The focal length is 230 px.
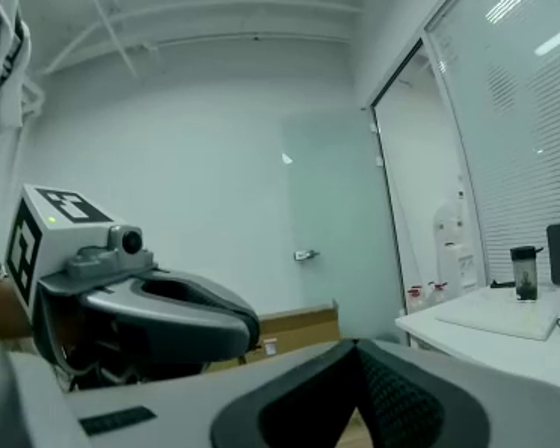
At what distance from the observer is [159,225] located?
6.926ft

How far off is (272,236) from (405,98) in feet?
7.568

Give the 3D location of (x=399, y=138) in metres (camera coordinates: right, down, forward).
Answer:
(1.302, -1.009, 2.242)

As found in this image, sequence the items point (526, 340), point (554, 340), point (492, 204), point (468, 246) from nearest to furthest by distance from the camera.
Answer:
point (554, 340)
point (526, 340)
point (492, 204)
point (468, 246)

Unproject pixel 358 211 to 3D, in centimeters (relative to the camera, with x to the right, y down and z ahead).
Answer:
(68.3, -11.1, 191.8)

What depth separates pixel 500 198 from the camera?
2.330ft

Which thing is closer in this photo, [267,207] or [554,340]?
[554,340]

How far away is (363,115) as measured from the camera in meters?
2.021

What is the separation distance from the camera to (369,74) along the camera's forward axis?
1897 millimetres

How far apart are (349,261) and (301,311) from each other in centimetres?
67.4

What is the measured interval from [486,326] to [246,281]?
1.806 m

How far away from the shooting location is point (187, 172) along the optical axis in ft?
7.070

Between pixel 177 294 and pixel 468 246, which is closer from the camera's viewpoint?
pixel 177 294

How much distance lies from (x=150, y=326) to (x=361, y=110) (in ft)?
7.904

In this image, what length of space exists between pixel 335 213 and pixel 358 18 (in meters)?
2.285

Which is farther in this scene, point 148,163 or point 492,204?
point 148,163

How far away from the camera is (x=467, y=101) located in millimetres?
831

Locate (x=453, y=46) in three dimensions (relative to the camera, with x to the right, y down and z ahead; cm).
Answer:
(88.9, -104.8, 83.6)

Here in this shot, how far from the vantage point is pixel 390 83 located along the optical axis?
163.7 cm

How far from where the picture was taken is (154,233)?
82.79 inches

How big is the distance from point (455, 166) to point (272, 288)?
2.464m

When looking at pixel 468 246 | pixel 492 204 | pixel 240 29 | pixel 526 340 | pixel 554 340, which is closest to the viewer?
pixel 554 340

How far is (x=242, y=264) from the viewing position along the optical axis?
79.67 inches
